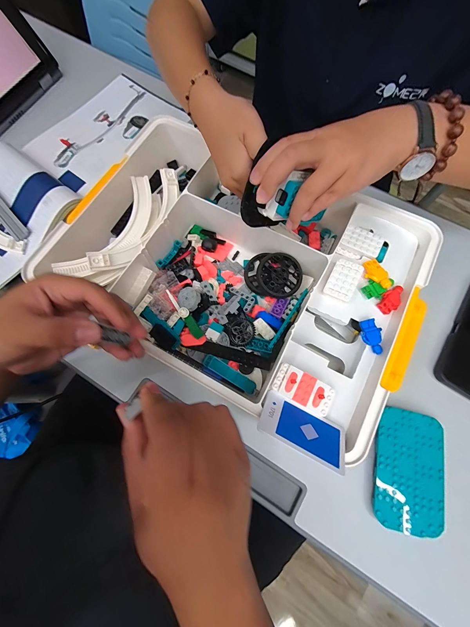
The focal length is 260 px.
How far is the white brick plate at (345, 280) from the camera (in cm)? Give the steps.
Opposite edges: (352, 261), (335, 299)
True size ≈ 4.8 cm
Apparent size = √((352 − 335)² + (299 − 261)²) = 42 px
Distance = focal length × true size ÷ apparent size = 260 × 4.8 ÷ 42 = 29.7 cm
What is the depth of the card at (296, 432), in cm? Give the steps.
Opposite edges: (262, 407), (341, 452)
True size ≈ 8.8 cm
Apparent size = √((341 − 262)² + (452 − 407)²) = 91 px
Distance = focal length × true size ÷ apparent size = 260 × 8.8 ÷ 91 = 25.1 cm
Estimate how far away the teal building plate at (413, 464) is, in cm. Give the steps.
Opposite edges: (408, 410), (408, 535)
True size ≈ 14.7 cm
Apparent size = 535 − 410 = 125 px
Distance = focal length × true size ÷ apparent size = 260 × 14.7 ÷ 125 = 30.6 cm
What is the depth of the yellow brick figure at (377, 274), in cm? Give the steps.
Opposite edges: (364, 262), (388, 289)
True size ≈ 4.2 cm
Apparent size = √((388 − 364)² + (289 − 262)²) = 36 px
Distance = focal length × true size ÷ apparent size = 260 × 4.2 ÷ 36 = 30.3 cm
